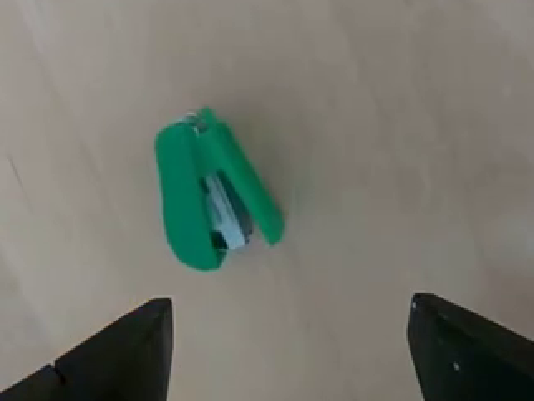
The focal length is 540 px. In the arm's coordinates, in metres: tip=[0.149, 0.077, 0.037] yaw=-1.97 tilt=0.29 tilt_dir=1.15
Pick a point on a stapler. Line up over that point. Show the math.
Stapler: pixel (219, 202)
Spot straight below the gripper: (320, 243)
Error right in the picture ≈ -0.024 m
Error up in the picture ≈ 0.014 m
Picture right, in the arm's axes = (cos(yaw), sin(yaw)) = (cos(-1.97), sin(-1.97)) = (-0.389, -0.921)
Picture up, in the arm's axes = (-sin(yaw), cos(yaw)) = (0.921, -0.389)
Move = error right × picture right + error up × picture up = -0.024 × (-0.389, -0.921) + 0.014 × (0.921, -0.389) = (0.022, 0.017) m
Goal = tip + move = (0.149, 0.077) + (0.022, 0.017) = (0.171, 0.094) m
Length of the move = √(0.022² + 0.017²) = 0.028 m
Lined up before moving (within 0.02 m)? 0.028 ≥ 0.02, so no
